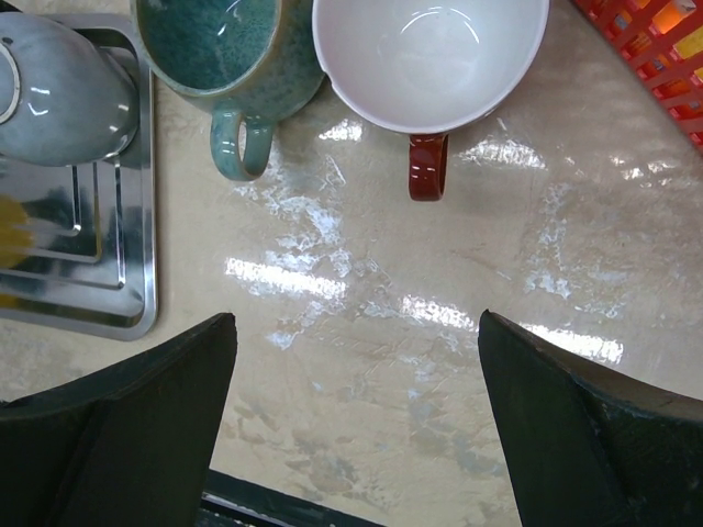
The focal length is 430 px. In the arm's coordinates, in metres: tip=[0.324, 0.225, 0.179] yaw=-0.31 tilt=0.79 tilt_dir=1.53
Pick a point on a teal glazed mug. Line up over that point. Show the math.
Teal glazed mug: pixel (237, 57)
Going straight down, the gripper lands at: (419, 266)
Gap right in the picture ≈ -0.127 m
Gap up in the picture ≈ 0.147 m
Picture right, in the arm's axes = (cos(yaw), sin(yaw)) = (cos(-0.31), sin(-0.31)) = (0.952, -0.305)
Picture up, in the arm's axes = (-sin(yaw), cos(yaw)) = (0.305, 0.952)
Move = gap right · picture right + gap up · picture up = -0.127 · (0.952, -0.305) + 0.147 · (0.305, 0.952) = (-0.076, 0.179) m
Goal = tip + move = (0.324, 0.225) + (-0.076, 0.179) = (0.248, 0.404) m
Distance to move = √((-0.076)² + 0.179²) = 0.194 m
Lined up before the move (within 0.02 m)? 0.194 ≥ 0.02, so no
